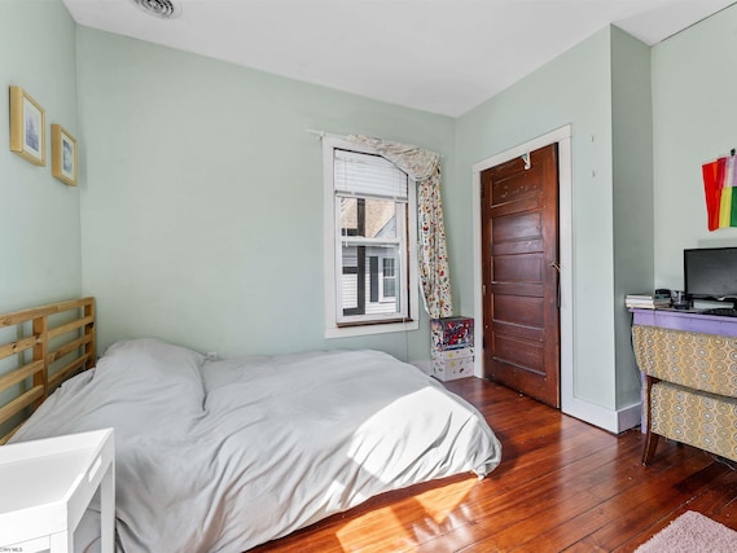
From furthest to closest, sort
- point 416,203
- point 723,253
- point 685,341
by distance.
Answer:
1. point 416,203
2. point 723,253
3. point 685,341

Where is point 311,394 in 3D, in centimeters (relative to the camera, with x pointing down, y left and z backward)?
(65, 31, -184)

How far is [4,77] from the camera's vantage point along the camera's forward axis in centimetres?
154

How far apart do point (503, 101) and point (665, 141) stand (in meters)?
1.31

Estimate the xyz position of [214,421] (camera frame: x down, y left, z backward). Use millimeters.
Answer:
(676, 715, -1572)

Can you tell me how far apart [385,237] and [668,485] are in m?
2.59

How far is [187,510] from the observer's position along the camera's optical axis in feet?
4.06

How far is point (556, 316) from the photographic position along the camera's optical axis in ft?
8.48

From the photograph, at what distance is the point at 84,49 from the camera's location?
231cm

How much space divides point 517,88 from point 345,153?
64.4 inches

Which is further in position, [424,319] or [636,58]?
[424,319]

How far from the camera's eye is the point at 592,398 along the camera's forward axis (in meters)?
2.37

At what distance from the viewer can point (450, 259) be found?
3.59 metres

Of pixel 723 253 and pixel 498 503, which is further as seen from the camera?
pixel 723 253

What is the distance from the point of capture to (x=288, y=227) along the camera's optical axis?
2863mm

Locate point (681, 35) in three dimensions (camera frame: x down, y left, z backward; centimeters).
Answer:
(-173, -225, -228)

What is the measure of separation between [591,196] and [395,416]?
2086 mm

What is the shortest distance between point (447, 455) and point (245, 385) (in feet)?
3.92

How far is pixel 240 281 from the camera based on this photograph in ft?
8.87

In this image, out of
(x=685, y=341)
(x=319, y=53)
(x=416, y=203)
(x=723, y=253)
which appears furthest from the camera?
(x=416, y=203)

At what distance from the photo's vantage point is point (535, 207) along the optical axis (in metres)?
2.74

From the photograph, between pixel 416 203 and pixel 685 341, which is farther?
pixel 416 203

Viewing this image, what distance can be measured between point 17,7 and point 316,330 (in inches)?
98.7
